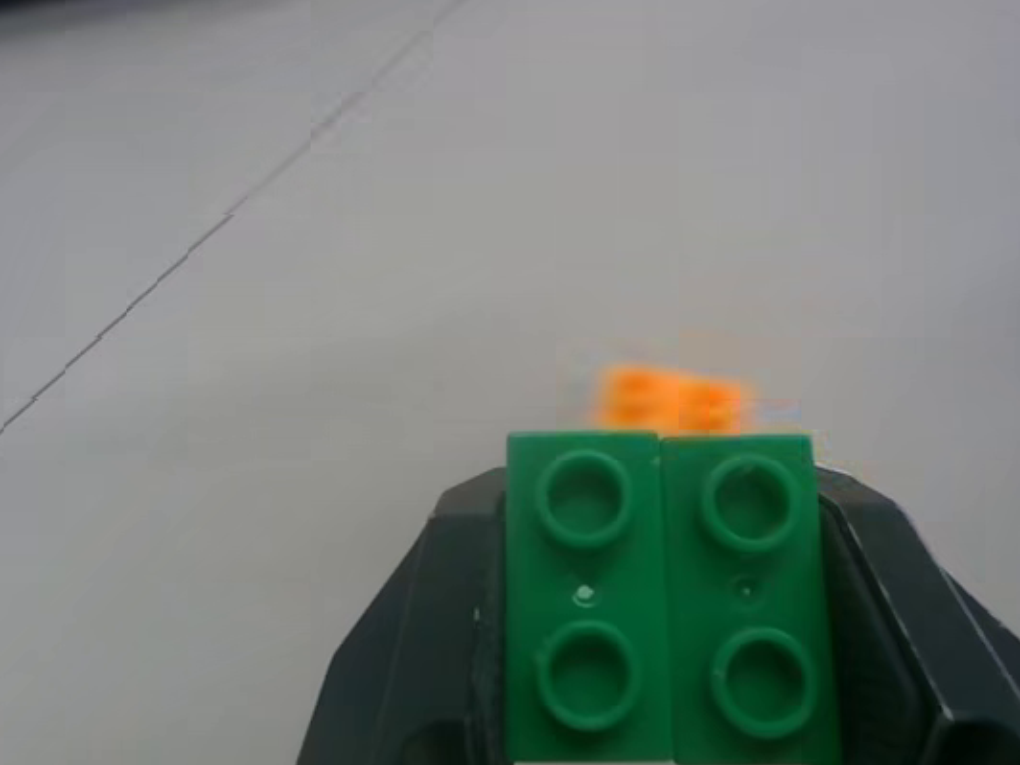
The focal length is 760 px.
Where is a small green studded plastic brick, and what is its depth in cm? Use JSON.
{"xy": [587, 689], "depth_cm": 7.2}
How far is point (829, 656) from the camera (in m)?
0.072
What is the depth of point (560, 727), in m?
0.072
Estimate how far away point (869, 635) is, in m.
0.065
